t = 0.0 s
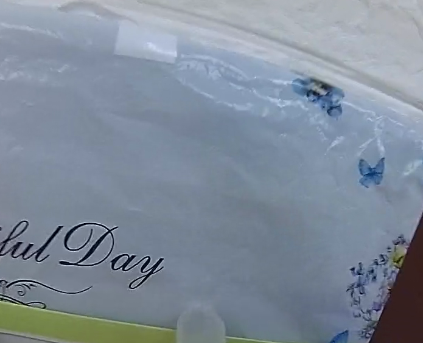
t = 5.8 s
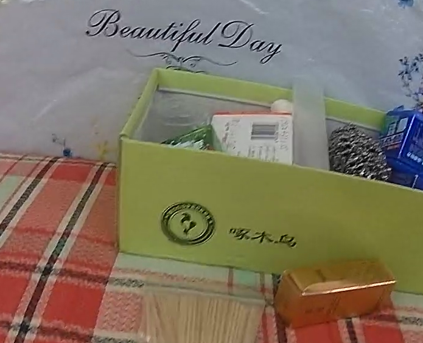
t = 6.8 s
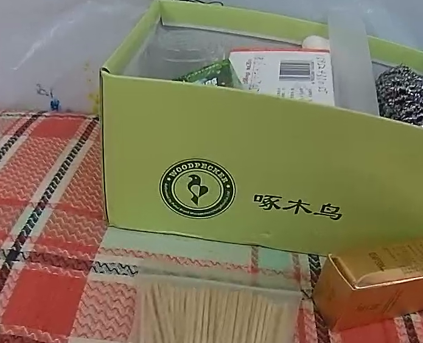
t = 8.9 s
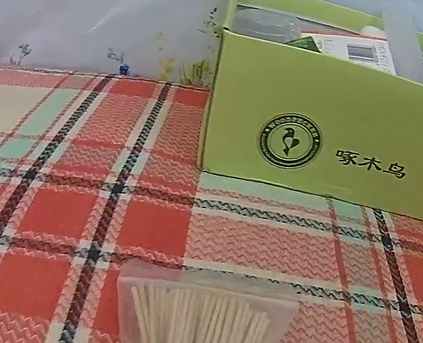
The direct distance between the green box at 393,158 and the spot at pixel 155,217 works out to 5.4 inches.
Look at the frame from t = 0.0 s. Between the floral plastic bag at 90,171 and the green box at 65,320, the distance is 3.3 inches.
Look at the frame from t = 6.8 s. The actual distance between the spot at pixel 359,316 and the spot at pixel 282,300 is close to 1.5 inches.
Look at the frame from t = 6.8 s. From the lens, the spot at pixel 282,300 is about 7.9 inches away.
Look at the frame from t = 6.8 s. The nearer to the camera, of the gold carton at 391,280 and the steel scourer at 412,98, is the gold carton.
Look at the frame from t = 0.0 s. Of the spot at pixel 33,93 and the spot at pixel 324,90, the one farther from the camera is the spot at pixel 324,90.
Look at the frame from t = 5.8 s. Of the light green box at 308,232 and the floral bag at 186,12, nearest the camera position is the light green box.
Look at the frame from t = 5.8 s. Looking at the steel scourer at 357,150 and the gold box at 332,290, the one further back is the steel scourer.
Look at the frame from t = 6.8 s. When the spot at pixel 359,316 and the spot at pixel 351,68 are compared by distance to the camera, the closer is the spot at pixel 359,316.
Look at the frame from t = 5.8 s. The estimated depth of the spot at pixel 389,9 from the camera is 14.8 inches.
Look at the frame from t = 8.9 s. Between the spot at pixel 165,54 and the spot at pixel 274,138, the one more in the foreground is the spot at pixel 274,138.
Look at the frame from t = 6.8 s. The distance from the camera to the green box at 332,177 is 8.2 inches.
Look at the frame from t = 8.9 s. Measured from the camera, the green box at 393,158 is 9.7 inches away.
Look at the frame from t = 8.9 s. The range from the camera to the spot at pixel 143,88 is 13.9 inches.
